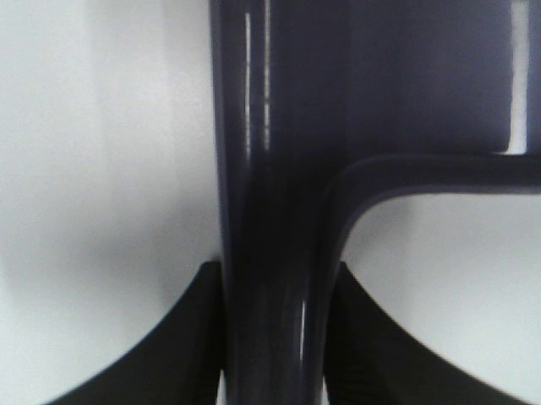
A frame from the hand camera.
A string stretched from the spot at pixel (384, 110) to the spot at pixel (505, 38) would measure 3.9 cm.
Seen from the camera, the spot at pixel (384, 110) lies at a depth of 12.1 cm.
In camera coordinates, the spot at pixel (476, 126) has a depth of 12.6 cm.
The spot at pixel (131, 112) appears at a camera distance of 10.5 cm.
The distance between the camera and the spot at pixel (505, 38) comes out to 12.0 cm.
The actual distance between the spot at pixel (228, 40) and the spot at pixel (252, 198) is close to 4.4 cm.
